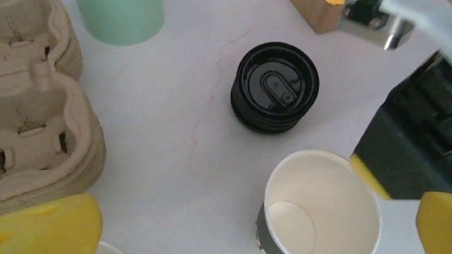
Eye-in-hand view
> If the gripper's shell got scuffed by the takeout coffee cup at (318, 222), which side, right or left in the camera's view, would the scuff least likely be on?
left
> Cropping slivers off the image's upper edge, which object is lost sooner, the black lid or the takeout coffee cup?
the black lid
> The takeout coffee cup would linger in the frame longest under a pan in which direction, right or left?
right
